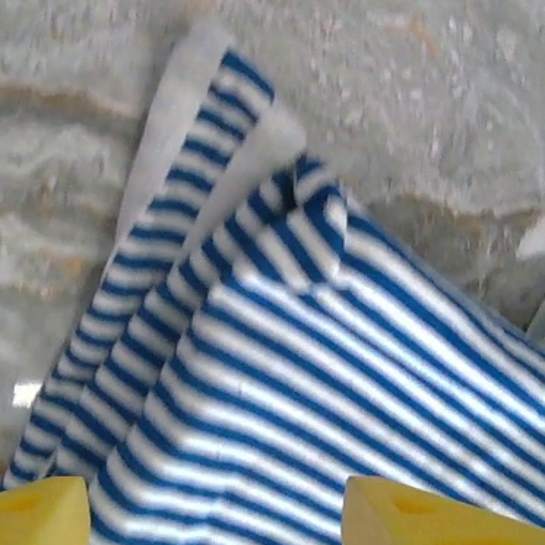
> Is the striped cloth at pixel <282, 358> beyond where the jaws end up after a 3 centimetres advance along their pointing direction? Answer in JSON.
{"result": true}
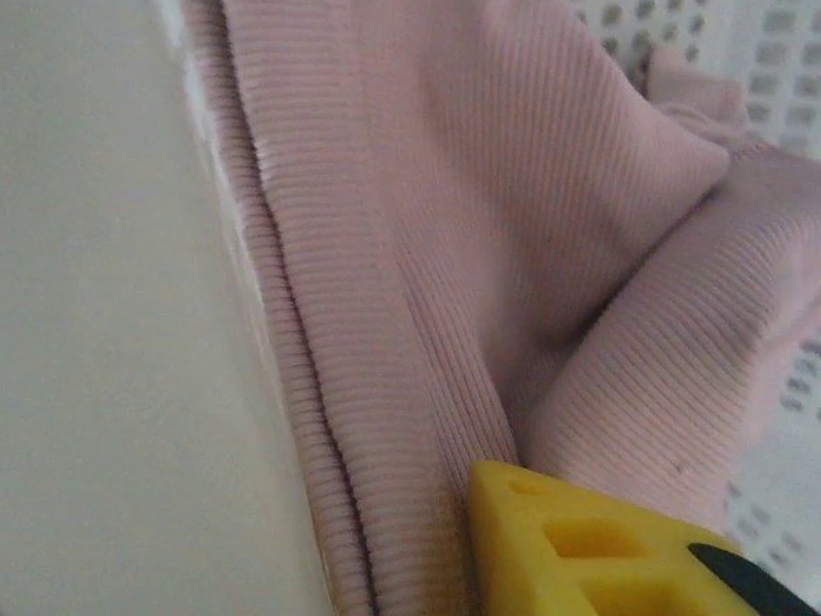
> Is the pink ribbed cloth at pixel <526, 263> beyond where the jaws end up after a 4 centimetres advance along their pointing direction? Answer in JSON.
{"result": true}
